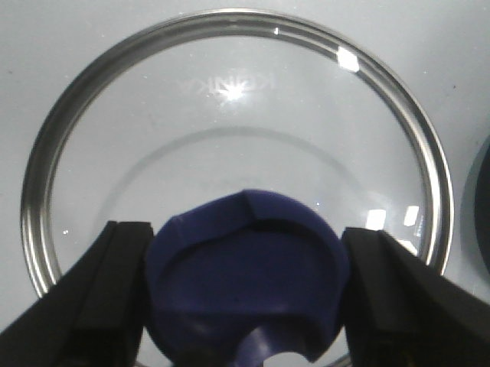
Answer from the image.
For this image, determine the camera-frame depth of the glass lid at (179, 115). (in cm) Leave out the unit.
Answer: 20.7
